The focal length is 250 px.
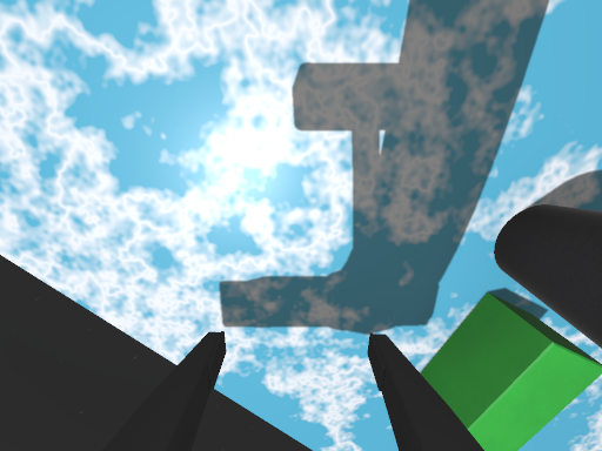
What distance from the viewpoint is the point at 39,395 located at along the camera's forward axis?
113.5 centimetres

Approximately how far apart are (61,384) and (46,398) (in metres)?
0.121

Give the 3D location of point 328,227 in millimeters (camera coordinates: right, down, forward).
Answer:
(17, 1, 157)

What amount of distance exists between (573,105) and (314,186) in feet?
0.487

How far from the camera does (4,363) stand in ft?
3.529

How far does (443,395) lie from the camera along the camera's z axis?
0.171 meters

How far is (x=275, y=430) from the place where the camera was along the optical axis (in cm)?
125.1

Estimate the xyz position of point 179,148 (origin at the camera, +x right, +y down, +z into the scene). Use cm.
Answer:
(-6.7, -4.3, 14.0)

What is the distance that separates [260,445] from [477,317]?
156.0 cm

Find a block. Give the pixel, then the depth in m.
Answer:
[508, 374], 0.142 m

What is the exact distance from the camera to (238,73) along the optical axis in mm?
130

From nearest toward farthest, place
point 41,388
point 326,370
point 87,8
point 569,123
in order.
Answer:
point 87,8 → point 569,123 → point 326,370 → point 41,388

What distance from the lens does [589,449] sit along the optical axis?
23.1cm

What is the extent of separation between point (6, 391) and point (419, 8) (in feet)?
6.187

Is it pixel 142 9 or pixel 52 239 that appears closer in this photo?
pixel 142 9

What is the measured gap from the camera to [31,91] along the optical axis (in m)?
0.130

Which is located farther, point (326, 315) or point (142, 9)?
point (326, 315)

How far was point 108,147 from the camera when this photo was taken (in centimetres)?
13.9
